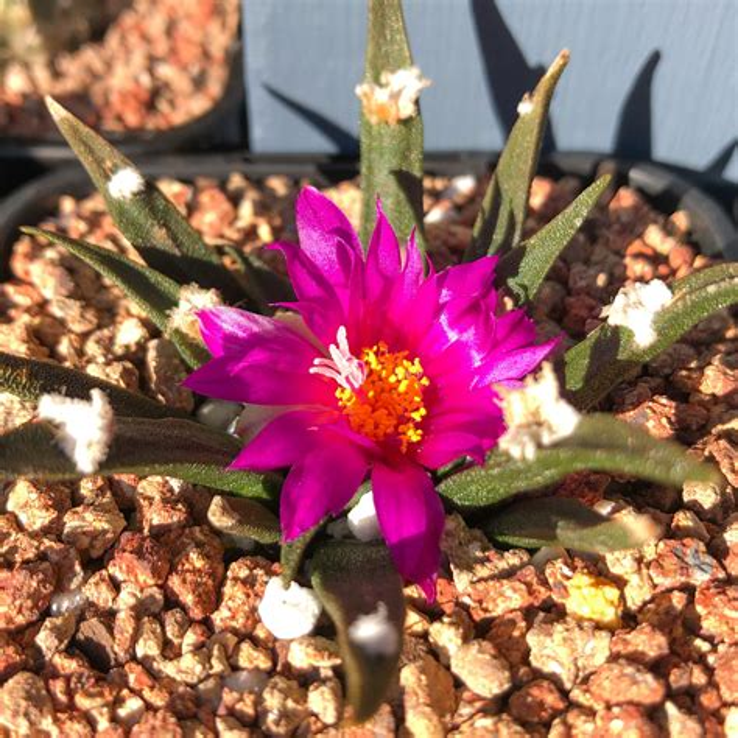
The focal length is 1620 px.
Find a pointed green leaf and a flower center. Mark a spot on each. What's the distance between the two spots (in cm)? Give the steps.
Pointed green leaf: pixel (578, 455), depth ≈ 13.7 cm
Flower center: pixel (377, 390), depth ≈ 15.7 cm
Gap across the image ≈ 1.8 cm
Depth gap = 15.7 − 13.7 = 2.0 cm
Distance = √(gap across the image² + depth gap²) = √(1.8² + 2.0²) = 2.7 cm
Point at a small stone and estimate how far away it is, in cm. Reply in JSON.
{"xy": [196, 572], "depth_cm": 16.0}
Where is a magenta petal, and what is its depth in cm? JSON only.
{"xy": [410, 520], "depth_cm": 14.8}
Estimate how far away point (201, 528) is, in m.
0.165
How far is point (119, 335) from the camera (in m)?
0.188
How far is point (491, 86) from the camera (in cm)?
20.8
